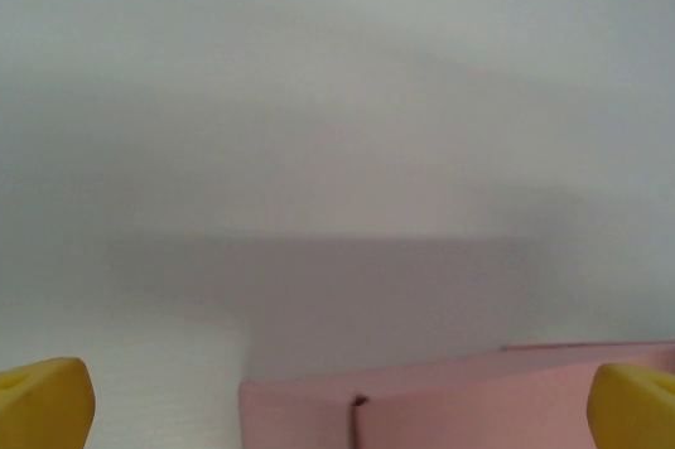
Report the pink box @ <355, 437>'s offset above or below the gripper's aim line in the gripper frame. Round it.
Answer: The up/down move of the end effector in its own frame that lines it up with the pink box @ <355, 437> is 4cm down.
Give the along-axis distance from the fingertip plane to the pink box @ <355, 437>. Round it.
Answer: Along the tool axis, the pink box @ <355, 437> sits beyond the tool tip by 2cm.
